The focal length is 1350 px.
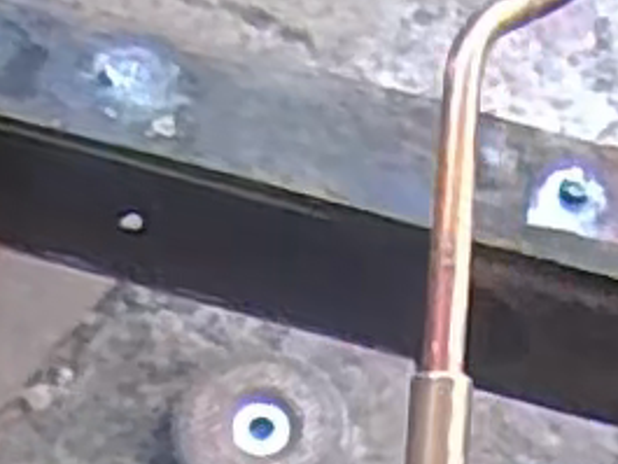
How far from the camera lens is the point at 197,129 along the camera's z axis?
419 mm

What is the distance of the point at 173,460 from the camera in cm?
71.1

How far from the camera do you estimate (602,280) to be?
40.8 cm

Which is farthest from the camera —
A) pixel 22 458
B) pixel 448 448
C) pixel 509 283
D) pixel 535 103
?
pixel 535 103

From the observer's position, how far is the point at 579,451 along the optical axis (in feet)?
2.369

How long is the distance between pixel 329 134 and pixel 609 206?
9.1 cm

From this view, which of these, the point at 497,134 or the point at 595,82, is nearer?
the point at 497,134

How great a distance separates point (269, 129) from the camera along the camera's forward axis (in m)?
0.424

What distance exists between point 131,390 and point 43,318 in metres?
0.067

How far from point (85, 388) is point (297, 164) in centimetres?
36.5

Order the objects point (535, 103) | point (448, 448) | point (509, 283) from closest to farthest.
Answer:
point (448, 448)
point (509, 283)
point (535, 103)

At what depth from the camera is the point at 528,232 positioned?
410 millimetres

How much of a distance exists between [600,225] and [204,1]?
52.2 cm

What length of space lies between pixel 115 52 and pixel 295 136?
6.4 cm

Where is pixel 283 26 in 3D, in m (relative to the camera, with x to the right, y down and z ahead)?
(-0.016, -0.133, 0.877)

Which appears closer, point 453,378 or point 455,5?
point 453,378

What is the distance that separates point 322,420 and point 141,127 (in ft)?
1.094

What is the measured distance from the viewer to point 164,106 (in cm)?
42.1

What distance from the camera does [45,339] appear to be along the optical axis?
75.7 centimetres

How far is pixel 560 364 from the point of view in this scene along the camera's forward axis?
0.439 m

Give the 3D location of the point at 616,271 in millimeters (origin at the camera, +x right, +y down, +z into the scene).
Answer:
(94, 12, 407)

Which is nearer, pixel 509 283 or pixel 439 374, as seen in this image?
pixel 439 374

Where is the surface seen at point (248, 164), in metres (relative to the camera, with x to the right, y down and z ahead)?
(-0.018, -0.021, 0.414)
